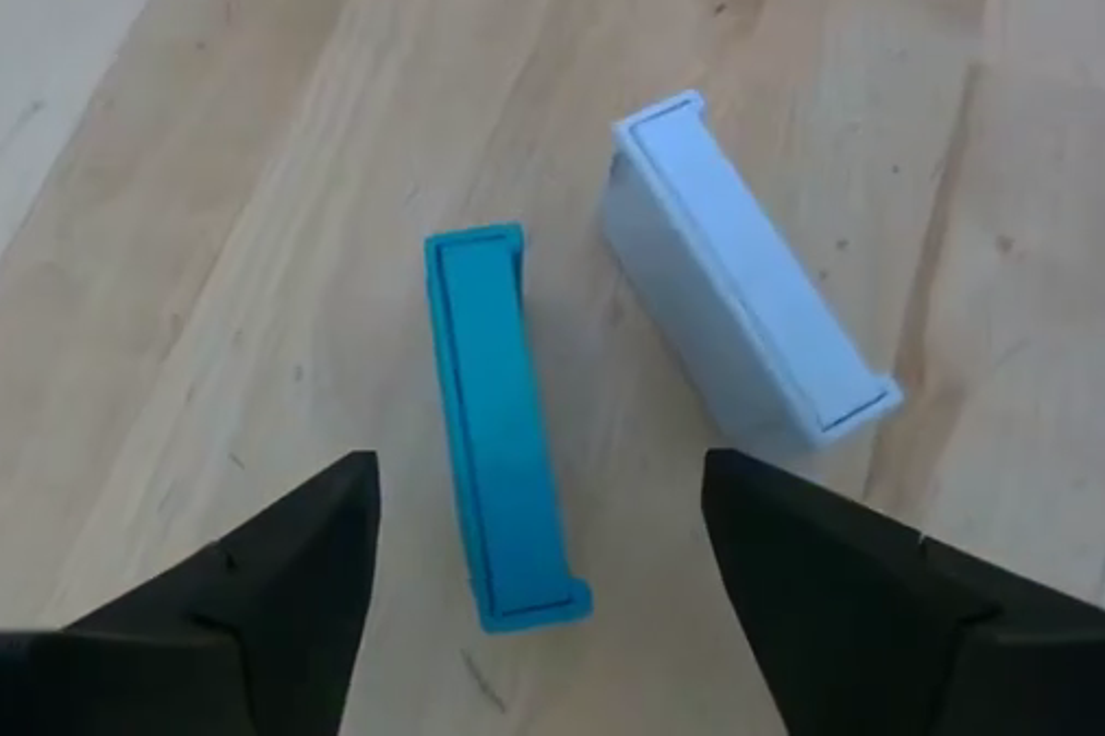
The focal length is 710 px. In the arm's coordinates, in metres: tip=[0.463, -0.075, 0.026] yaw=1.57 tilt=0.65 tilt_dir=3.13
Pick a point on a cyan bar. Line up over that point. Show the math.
Cyan bar: pixel (501, 431)
Where the gripper would land: (538, 475)
Gap right in the image ≈ -0.006 m
Gap up in the image ≈ 0.006 m
Image right, in the arm's axes = (cos(yaw), sin(yaw)) = (cos(1.57), sin(1.57)) = (0.001, 1.000)
Image up, in the arm's axes = (-sin(yaw), cos(yaw)) = (-1.000, 0.001)
Move = gap right × image right + gap up × image up = -0.006 × (0.001, 1.000) + 0.006 × (-1.000, 0.001) = (-0.006, -0.006) m
New position = tip + move = (0.463, -0.075) + (-0.006, -0.006) = (0.457, -0.081) m
Distance to move = √((-0.006)² + (-0.006)²) = 0.008 m
Already lined up (within 0.02 m)? 0.008 < 0.02, so yes
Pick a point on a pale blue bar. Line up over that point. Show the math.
Pale blue bar: pixel (745, 309)
Where the gripper would land: (538, 475)
Gap right in the image ≈ 0.031 m
Gap up in the image ≈ 0.024 m
Image right, in the arm's axes = (cos(yaw), sin(yaw)) = (cos(1.57), sin(1.57)) = (0.001, 1.000)
Image up, in the arm's axes = (-sin(yaw), cos(yaw)) = (-1.000, 0.001)
Move = gap right × image right + gap up × image up = 0.031 × (0.001, 1.000) + 0.024 × (-1.000, 0.001) = (-0.024, 0.031) m
New position = tip + move = (0.463, -0.075) + (-0.024, 0.031) = (0.439, -0.044) m
Distance to move = √((-0.024)² + 0.031²) = 0.039 m
Already lined up (within 0.02 m)? 0.039 ≥ 0.02, so no
